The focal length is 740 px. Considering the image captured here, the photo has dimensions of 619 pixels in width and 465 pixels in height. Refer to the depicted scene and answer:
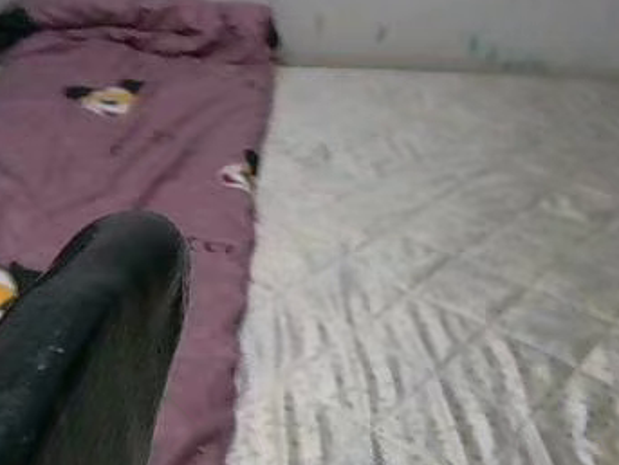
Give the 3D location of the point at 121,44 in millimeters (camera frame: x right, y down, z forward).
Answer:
(-311, -314, 1251)

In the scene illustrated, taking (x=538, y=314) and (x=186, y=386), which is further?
(x=538, y=314)

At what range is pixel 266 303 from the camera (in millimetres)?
760

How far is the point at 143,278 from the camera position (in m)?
0.09

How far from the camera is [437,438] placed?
0.61m

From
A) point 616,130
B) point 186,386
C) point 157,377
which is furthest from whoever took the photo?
point 616,130

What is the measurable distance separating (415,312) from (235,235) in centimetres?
22.3

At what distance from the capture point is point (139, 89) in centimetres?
113.5

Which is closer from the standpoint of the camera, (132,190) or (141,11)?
(132,190)

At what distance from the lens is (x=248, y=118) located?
3.556 feet

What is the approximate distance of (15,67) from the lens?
1.18 metres

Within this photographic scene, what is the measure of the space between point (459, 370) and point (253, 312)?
212mm

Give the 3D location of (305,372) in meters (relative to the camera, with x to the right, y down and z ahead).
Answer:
(-0.003, 0.128, 0.676)

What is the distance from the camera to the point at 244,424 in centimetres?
62.2

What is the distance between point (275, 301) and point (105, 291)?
0.69 m

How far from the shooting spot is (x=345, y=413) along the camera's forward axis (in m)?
0.63

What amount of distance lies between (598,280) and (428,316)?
21.8 cm

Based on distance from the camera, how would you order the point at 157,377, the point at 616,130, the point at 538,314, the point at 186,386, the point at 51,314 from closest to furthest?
the point at 51,314
the point at 157,377
the point at 186,386
the point at 538,314
the point at 616,130

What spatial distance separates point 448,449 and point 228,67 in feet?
2.67

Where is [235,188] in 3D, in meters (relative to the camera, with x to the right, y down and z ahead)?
(-0.090, -0.054, 0.912)

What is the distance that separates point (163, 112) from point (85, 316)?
3.377 feet

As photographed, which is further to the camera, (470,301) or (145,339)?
(470,301)

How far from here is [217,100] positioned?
43.99 inches
